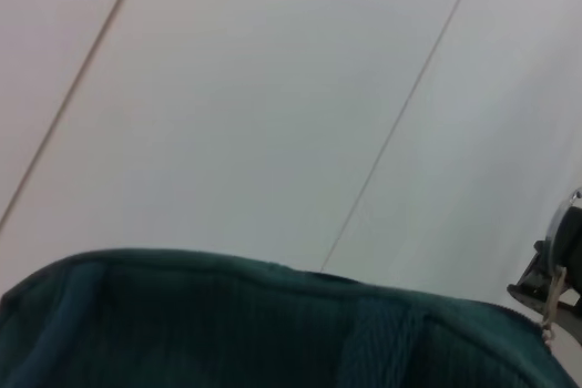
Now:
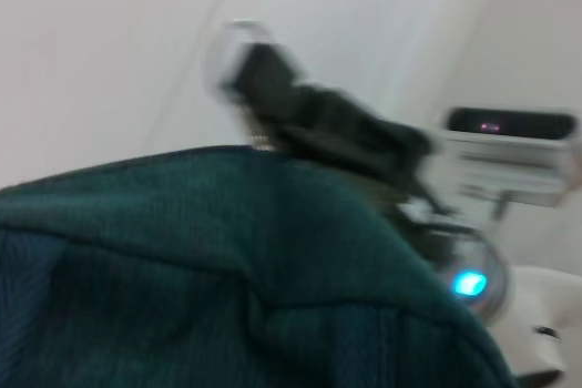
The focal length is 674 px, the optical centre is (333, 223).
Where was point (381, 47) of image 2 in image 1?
[556, 169]
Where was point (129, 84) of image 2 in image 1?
[327, 214]
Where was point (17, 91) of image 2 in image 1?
[240, 223]
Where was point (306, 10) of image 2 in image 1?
[485, 140]
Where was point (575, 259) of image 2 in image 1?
out of view
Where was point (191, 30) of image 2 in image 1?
[383, 164]
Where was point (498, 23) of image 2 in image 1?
out of view
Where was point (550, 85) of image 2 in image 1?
out of view
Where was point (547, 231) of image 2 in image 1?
out of view
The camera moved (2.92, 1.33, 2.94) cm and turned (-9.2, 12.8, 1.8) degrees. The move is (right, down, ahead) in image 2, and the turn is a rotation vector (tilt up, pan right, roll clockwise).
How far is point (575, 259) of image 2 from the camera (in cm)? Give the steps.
Match in image 1: out of view, so can't triangulate
Depth by eye ≈ 156.0 cm
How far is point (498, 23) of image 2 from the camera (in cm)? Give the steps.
Match in image 1: out of view, so can't triangulate
Depth by eye ≈ 158.3 cm
